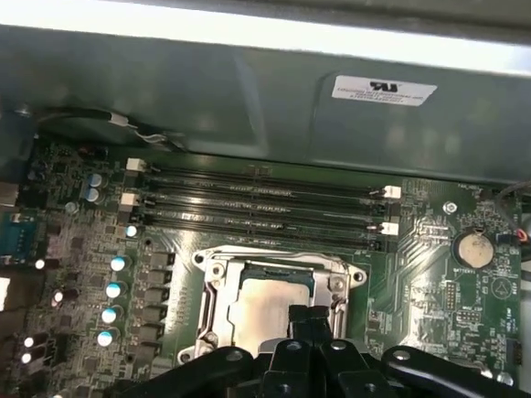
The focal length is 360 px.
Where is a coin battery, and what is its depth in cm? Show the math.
Pixel: (472, 250)
Endpoints: (453, 250), (494, 250)
Span in the image = 494 − 453 = 41 px
Actual span ≈ 2.4 cm
Depth = focal length × actual span / span in the image = 360 × 2.4 / 41 = 21.1 cm
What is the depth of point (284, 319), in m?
0.201
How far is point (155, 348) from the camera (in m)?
0.203
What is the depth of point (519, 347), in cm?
20.4
